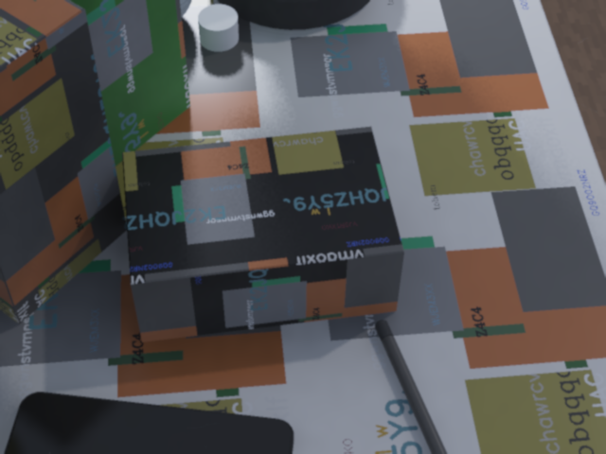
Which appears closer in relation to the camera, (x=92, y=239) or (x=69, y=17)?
(x=69, y=17)

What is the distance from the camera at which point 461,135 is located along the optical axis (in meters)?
0.775

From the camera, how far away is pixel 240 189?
25.95 inches

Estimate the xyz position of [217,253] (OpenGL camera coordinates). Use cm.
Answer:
(-5.0, -1.5, -62.9)

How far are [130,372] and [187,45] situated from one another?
0.949ft

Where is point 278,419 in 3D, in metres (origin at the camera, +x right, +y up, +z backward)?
(-0.014, -0.111, -0.625)

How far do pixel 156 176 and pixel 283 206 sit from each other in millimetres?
82

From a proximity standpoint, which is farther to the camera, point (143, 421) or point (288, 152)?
point (288, 152)

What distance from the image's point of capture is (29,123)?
581mm

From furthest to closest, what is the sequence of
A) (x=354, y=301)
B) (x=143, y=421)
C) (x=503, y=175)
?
1. (x=503, y=175)
2. (x=354, y=301)
3. (x=143, y=421)

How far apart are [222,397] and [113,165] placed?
15.7cm

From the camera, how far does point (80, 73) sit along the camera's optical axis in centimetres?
59.5

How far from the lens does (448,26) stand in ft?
2.781

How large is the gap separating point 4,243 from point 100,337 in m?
0.090

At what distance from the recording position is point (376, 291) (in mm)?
659

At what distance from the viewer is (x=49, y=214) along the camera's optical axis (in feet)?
2.094

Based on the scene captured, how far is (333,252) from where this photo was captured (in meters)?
0.630
